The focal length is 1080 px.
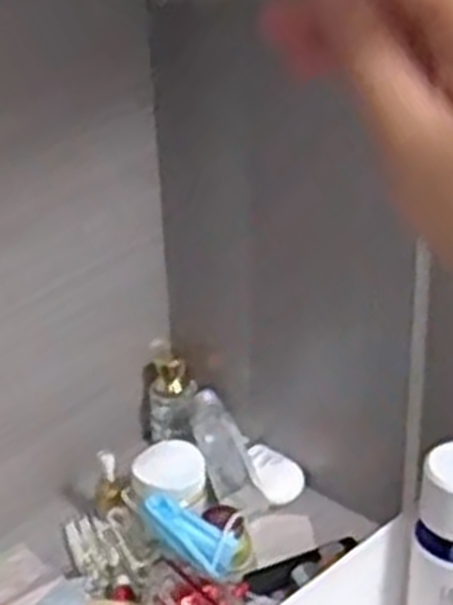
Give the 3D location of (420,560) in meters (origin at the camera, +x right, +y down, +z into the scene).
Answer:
(0.125, 0.168, 0.724)

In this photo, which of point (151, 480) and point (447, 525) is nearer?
point (447, 525)

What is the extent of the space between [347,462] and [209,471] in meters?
0.113

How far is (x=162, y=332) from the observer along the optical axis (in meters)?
0.960

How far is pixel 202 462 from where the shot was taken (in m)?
0.886

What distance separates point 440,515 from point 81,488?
35.2 cm

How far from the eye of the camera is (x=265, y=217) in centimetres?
83.8

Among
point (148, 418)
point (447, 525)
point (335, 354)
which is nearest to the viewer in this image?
point (447, 525)

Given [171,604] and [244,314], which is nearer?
[171,604]

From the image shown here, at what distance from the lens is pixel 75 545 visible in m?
0.885

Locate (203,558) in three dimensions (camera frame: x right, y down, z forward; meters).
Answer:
(-0.018, 0.193, 0.823)

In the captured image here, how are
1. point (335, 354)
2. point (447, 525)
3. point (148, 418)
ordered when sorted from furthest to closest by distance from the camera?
point (148, 418) > point (335, 354) > point (447, 525)

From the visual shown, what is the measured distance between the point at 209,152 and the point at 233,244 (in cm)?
8.1

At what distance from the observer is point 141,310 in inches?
37.38

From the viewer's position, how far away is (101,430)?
3.155 ft

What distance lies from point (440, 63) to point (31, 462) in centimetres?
68.6

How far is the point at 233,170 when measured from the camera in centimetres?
83.1

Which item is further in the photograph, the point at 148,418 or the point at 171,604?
the point at 148,418

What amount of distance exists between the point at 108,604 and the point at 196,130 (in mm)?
362

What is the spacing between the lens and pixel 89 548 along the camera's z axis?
0.875m

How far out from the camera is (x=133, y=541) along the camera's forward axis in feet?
2.789

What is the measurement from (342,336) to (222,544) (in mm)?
184

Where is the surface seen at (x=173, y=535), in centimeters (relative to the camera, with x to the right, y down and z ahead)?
(-4.1, 17.6, 82.4)
